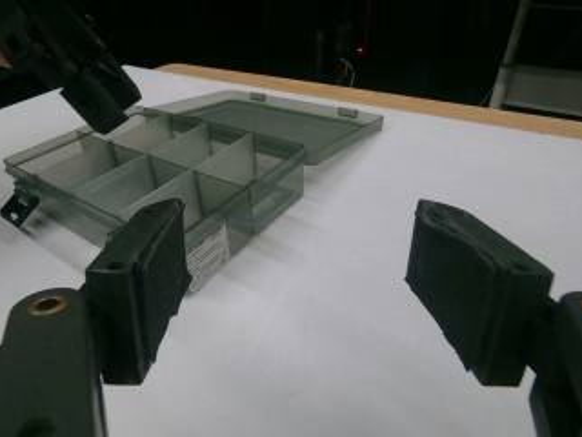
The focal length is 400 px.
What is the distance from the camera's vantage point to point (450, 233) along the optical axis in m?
0.086

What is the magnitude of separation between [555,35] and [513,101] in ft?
0.774

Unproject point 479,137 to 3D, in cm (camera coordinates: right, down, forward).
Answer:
(16.9, -7.3, 36.7)

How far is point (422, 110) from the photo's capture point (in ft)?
1.560

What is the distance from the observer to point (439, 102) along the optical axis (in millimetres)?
493

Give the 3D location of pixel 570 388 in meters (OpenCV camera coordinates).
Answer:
(0.043, 0.026, 0.063)

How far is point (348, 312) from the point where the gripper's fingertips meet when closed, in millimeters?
112

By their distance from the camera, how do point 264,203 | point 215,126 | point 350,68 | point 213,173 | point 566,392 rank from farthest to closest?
point 350,68 → point 215,126 → point 213,173 → point 264,203 → point 566,392

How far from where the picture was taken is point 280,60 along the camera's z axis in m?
1.669

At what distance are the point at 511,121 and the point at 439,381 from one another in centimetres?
35.5

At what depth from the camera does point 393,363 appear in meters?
0.187

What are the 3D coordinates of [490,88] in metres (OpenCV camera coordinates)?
(0.760, -0.499, 1.556)

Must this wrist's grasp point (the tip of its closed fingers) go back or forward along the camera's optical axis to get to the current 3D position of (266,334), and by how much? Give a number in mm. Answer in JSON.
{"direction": "forward", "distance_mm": 90}

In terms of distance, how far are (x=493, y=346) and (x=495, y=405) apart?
119 millimetres

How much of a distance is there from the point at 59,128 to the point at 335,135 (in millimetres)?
319

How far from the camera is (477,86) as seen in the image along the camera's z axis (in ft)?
5.171

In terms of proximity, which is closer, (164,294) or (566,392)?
(566,392)

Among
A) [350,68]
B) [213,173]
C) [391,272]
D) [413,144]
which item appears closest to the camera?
[391,272]

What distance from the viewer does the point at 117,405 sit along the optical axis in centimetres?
17.3

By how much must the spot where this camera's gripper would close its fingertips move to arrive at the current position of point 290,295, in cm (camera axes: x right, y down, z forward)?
(-0.3, 3.7, 11.0)

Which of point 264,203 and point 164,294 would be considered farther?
point 264,203

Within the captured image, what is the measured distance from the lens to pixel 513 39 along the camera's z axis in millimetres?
1431

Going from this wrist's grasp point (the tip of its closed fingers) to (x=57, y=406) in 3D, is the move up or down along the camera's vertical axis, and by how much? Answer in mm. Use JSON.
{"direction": "down", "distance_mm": 17}

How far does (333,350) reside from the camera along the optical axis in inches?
7.62

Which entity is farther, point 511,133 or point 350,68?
point 350,68

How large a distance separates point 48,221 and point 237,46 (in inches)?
55.77

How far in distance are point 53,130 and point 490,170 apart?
44.9 centimetres
